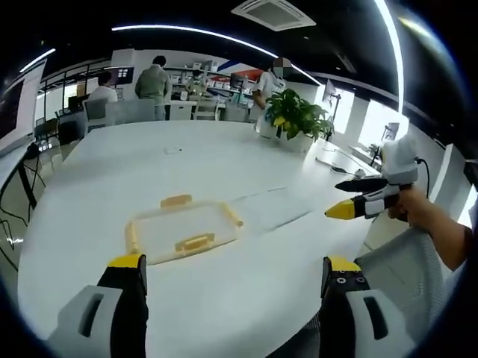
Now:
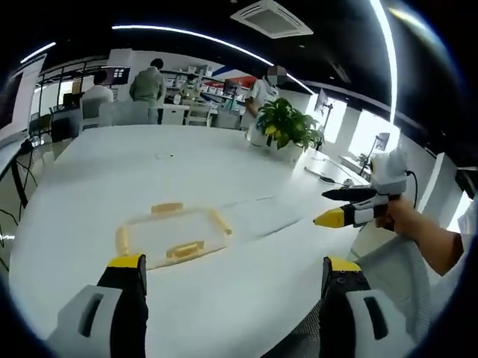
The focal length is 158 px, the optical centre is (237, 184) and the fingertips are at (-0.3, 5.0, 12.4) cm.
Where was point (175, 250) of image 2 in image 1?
[185, 244]
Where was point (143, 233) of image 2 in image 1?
[153, 228]
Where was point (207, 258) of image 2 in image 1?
[217, 251]
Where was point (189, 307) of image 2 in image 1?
[197, 302]
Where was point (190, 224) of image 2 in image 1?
[200, 218]
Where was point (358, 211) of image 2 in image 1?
[369, 202]
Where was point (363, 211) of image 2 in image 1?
[373, 202]
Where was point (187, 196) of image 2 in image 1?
[197, 190]
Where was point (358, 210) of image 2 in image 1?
[369, 201]
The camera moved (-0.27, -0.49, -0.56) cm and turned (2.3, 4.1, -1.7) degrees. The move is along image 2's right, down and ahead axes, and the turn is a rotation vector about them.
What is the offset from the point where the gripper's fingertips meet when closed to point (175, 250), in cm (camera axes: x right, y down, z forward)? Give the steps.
In image 1: (185, 244)
Lens distortion: too large to triangulate
Depth ≈ 20.2 cm
Right of the camera ≈ -8.9 cm
Down from the camera ≈ 9.7 cm
From the fingertips = (right, down, depth) - fingertips = (-8.9, 9.7, 20.2) - (-0.3, 5.0, 12.4) = (-8.6, 4.7, 7.8) cm
Would the fingertips close on that exact spot? no
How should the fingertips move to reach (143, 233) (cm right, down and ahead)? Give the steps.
In image 1: (153, 228)
Lens distortion: too large to triangulate
Depth ≈ 22.6 cm
Right of the camera ≈ -16.0 cm
Down from the camera ≈ 8.5 cm
From the fingertips = (right, down, depth) - fingertips = (-16.0, 8.5, 22.6) - (-0.3, 5.0, 12.4) = (-15.7, 3.5, 10.2) cm
Would the fingertips close on that exact spot? no
